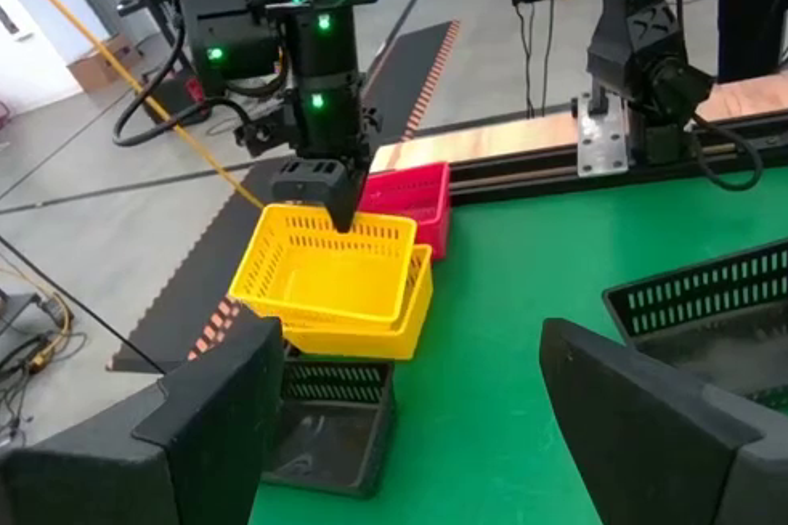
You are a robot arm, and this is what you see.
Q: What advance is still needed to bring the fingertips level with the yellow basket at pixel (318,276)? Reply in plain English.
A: That'd be 406 mm.
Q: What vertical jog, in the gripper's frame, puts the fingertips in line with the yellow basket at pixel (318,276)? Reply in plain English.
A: It's 149 mm down.
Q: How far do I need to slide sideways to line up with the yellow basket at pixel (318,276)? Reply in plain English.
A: 56 mm left.
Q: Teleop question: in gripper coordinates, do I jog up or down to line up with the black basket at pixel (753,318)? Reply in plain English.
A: Go down.
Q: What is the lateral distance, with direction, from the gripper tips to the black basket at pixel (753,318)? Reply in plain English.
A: Just about 293 mm right.
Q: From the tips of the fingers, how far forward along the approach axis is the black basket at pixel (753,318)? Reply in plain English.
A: 263 mm or so.
